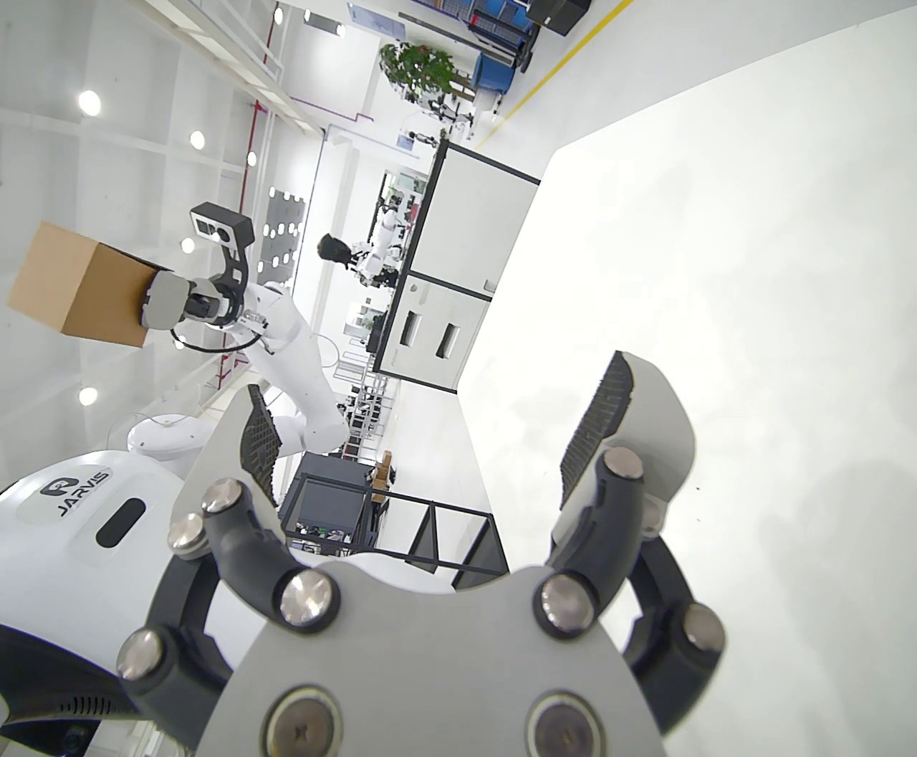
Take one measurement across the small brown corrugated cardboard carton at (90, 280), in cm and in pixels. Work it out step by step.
Physical size ≈ 8.2 cm
Edges: (69, 335), (104, 244)
Size in the image = √((104 − 69)² + (335 − 244)²) = 97 px
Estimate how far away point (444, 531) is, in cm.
274.6
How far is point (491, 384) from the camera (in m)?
0.689
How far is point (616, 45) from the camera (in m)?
1.880
